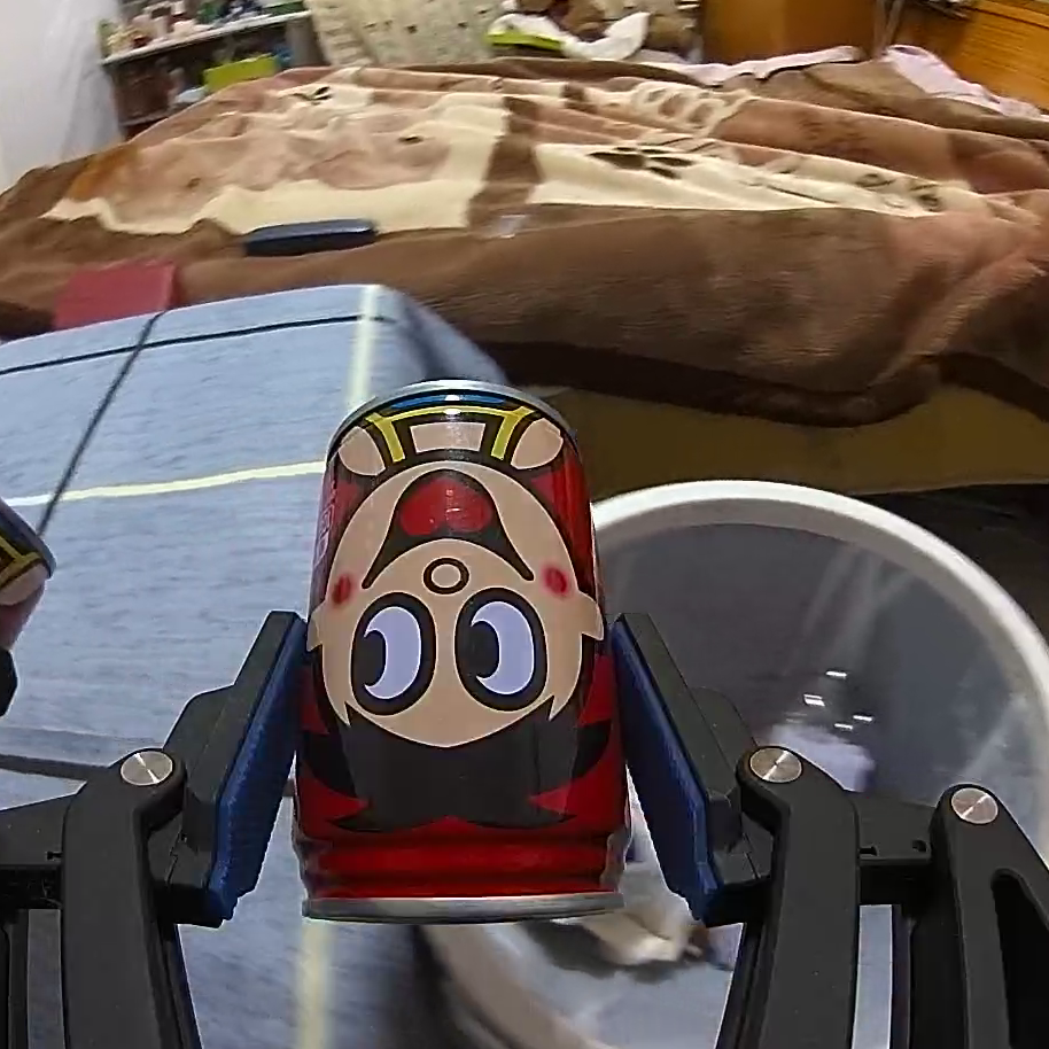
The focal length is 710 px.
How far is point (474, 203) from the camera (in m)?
0.78
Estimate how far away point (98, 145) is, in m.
2.03
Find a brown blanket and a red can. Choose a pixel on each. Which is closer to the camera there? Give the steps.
Brown blanket: pixel (814, 246), depth: about 58.6 cm
Red can: pixel (457, 754), depth: about 8.3 cm
Comparison: 8.3 < 58.6
Answer: red can
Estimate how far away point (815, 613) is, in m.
0.28
